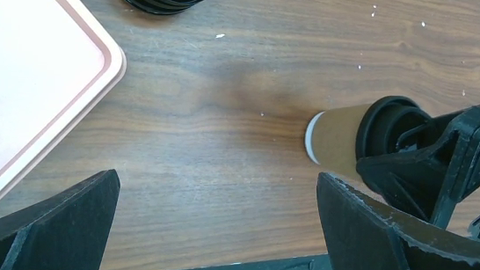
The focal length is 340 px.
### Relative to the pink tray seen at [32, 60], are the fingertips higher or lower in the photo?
Lower.

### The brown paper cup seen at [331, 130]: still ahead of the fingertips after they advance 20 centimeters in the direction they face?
No.

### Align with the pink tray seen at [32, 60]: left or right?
Left.

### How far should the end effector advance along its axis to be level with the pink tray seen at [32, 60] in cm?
12.7 centimeters.

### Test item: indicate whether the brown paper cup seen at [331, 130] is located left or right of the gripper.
Right.

